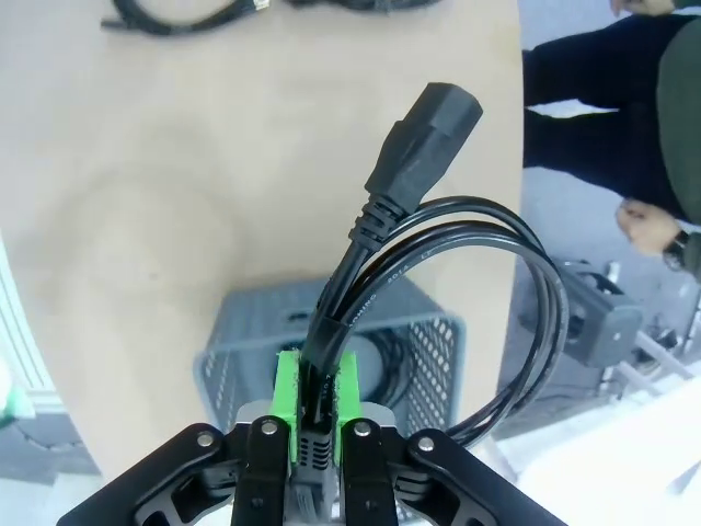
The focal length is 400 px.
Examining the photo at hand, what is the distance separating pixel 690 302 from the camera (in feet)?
6.015

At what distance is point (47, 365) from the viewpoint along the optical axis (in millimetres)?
387

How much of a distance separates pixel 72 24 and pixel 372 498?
0.446m

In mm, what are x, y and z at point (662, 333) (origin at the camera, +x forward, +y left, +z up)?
(1858, -1872, -368)

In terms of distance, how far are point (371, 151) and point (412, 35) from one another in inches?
4.95

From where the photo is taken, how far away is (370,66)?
13.57 inches

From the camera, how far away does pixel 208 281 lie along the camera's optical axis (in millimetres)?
392

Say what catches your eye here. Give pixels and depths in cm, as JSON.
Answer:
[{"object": "grey basket", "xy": [432, 334], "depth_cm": 38.1}]

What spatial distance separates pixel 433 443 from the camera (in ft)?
0.315

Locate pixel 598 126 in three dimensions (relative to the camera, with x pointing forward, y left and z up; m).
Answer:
(0.626, -0.476, 0.279)

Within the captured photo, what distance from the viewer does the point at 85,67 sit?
11.34 inches

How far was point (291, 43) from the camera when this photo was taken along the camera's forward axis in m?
0.324

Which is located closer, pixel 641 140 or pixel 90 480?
pixel 641 140

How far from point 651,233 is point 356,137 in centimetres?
51.4

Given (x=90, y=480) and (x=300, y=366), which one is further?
(x=90, y=480)

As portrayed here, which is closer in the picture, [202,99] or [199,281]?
[202,99]

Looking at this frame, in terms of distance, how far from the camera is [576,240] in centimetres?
148.2

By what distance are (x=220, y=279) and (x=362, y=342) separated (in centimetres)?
17.1
